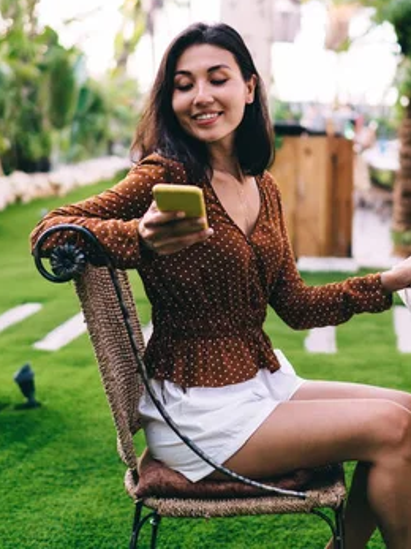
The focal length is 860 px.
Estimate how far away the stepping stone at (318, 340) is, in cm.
490.2
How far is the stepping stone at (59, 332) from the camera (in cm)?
488.7
